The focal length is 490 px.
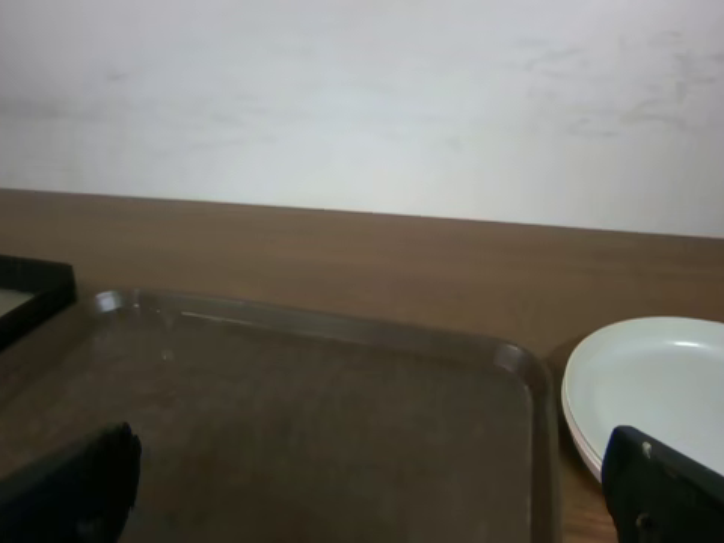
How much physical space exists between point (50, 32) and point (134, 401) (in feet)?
1.882

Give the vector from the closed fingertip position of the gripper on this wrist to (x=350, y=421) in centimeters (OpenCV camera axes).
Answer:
(-0.9, 6.6, 23.3)

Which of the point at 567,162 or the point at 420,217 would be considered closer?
the point at 567,162

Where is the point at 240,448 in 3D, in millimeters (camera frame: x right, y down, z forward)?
(-77, 112, 311)

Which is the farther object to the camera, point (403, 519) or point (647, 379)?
point (647, 379)

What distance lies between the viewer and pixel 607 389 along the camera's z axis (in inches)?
13.20

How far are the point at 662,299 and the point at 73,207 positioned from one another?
0.754 metres

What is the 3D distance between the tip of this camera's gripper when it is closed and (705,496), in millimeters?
55

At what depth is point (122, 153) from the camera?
0.717 metres

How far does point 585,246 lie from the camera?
0.550 metres

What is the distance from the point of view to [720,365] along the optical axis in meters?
0.356

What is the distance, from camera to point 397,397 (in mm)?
347

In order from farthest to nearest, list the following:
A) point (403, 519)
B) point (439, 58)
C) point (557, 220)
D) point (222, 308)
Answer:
point (557, 220), point (439, 58), point (222, 308), point (403, 519)

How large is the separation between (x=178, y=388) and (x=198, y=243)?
0.860ft

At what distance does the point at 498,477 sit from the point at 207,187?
57.3 cm

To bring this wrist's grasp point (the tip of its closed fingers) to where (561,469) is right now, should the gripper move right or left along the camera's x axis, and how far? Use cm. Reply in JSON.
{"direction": "right", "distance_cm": 11.8}

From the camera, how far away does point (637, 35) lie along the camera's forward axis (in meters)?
0.483

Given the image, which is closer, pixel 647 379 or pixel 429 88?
pixel 647 379

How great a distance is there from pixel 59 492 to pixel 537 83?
1.857ft

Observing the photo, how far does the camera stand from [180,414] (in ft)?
1.114

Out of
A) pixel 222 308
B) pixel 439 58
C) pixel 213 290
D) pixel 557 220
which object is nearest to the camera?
pixel 222 308

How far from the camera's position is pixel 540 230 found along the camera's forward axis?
59.0 cm

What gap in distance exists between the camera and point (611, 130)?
53.2cm

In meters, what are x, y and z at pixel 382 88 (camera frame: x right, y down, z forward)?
(0.024, -0.216, 0.575)

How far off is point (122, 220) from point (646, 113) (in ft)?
2.124

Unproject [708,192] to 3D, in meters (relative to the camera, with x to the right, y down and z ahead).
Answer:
(0.386, -0.088, 0.536)

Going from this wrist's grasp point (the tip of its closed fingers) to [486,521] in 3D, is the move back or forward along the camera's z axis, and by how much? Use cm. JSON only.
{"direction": "forward", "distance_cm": 16.6}
